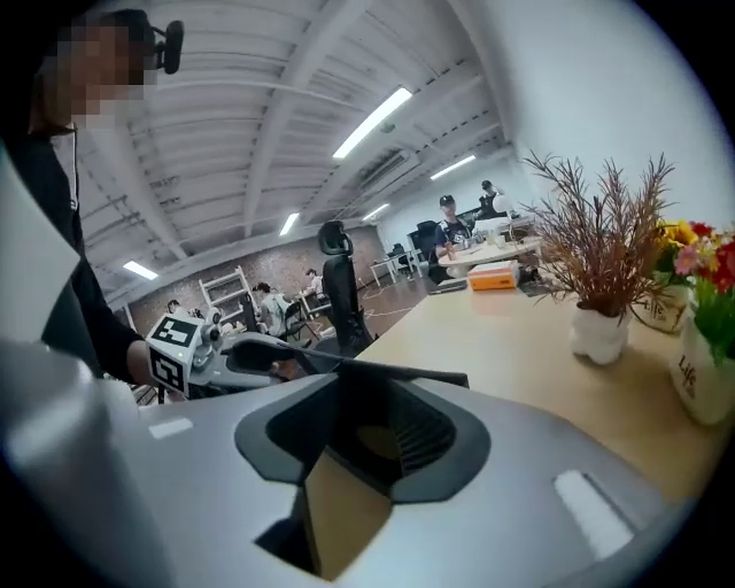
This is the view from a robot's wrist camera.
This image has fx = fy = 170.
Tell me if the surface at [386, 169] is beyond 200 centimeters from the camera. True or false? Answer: True.
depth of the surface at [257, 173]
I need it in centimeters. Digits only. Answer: 201
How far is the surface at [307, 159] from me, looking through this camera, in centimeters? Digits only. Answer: 256
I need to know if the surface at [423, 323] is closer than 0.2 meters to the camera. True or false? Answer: False.
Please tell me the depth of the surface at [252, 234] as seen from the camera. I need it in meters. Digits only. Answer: 4.17
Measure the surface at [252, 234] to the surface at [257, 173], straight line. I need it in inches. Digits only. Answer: 105
